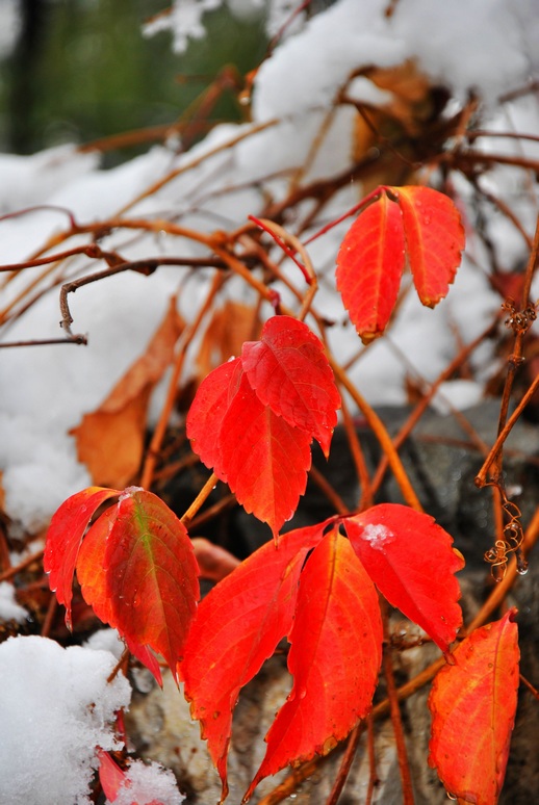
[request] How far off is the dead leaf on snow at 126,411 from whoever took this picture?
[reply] 364 mm
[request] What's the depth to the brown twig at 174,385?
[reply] 328 mm
